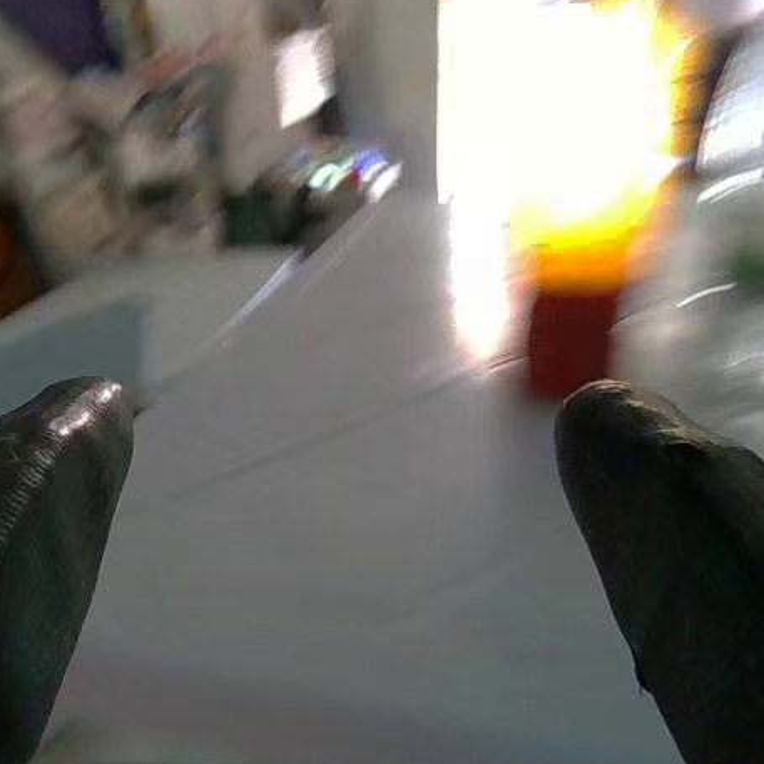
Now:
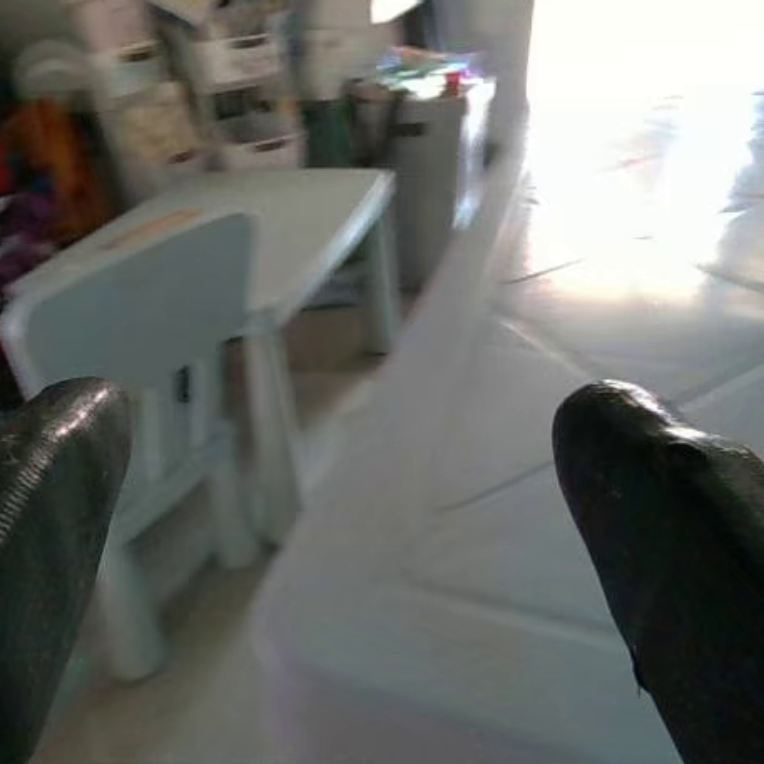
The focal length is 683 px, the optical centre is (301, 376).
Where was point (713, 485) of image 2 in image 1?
on the gripper
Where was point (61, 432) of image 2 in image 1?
on the gripper
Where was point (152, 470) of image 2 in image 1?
hidden
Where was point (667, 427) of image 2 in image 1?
on the gripper
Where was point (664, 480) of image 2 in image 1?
on the gripper
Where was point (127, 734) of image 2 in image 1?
out of view
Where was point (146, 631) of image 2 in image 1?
hidden
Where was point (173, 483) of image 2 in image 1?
hidden
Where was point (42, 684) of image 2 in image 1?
on the gripper
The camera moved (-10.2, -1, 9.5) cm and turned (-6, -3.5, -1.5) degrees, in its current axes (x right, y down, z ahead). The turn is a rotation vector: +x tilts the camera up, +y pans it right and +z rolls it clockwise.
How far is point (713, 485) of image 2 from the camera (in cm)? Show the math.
Same point in image 1: it moves with the camera, so can't triangulate
Estimated depth ≈ 7.0 cm
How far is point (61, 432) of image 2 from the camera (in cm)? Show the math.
Same point in image 1: it moves with the camera, so can't triangulate
Estimated depth ≈ 7.9 cm
